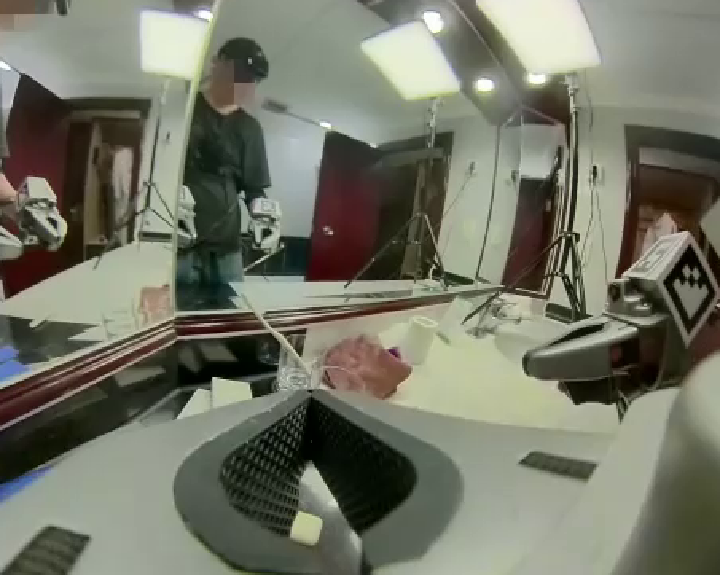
[request] From the camera, how far is the surface at column 457, row 153? I need it in cm.
[reply] The camera is 169.7 centimeters from the surface at column 457, row 153.
[request] Guess how far the surface at column 465, row 281 is from the lens. I need it in cm.
[reply] Estimated at 173.0 centimeters.
[request] Say the depth of the surface at column 153, row 268. I need it in cm.
[reply] Approximately 23.3 centimeters.
[request] What is the depth value of the surface at column 494, row 125? I need it in cm.
[reply] I'd say 143.0 centimeters.
[request] Of the two, the surface at column 521, row 348 and the surface at column 470, row 96, which is closest to the camera?
[reply] Should be the surface at column 521, row 348.
[request] Tell me how far into the scene the surface at column 375, row 454 sits, measured from the camera. I need it in cm.
[reply] 7.0 centimeters, roughly.
[request] In the actual world, the surface at column 457, row 153 is how far from the surface at column 470, row 96? I need it in cm.
[reply] The distance is about 53.6 centimeters.
